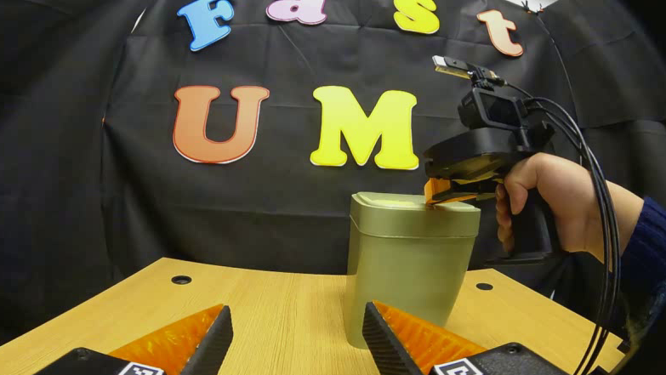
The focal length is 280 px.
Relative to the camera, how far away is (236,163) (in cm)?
74.5

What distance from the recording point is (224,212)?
2.431 feet

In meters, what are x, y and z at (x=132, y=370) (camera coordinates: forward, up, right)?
(0.050, -0.069, -0.063)

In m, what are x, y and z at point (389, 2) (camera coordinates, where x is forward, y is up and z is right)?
(0.793, 0.800, 0.244)

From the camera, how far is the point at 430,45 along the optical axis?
2.751 ft

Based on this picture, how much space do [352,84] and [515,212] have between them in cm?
72.9

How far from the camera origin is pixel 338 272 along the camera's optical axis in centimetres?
79.6

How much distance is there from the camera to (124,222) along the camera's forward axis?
26.40 inches

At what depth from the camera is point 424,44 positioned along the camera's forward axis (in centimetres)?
83.5

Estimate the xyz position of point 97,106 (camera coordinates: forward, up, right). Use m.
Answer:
(0.563, 0.299, -0.706)

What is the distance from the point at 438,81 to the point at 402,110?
0.692 feet

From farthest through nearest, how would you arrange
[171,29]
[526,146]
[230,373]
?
[171,29] → [230,373] → [526,146]

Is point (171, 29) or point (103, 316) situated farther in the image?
point (171, 29)

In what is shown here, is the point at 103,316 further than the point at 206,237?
No

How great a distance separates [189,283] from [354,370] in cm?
45.5

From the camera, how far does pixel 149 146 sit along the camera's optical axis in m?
0.679

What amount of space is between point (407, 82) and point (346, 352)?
87.3 centimetres

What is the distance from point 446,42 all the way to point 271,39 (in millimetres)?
649

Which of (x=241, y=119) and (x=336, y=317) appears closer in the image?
(x=336, y=317)

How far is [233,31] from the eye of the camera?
733 mm

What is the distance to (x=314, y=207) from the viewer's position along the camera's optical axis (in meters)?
0.783

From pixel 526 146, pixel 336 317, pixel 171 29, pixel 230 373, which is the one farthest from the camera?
pixel 171 29

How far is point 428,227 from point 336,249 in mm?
488
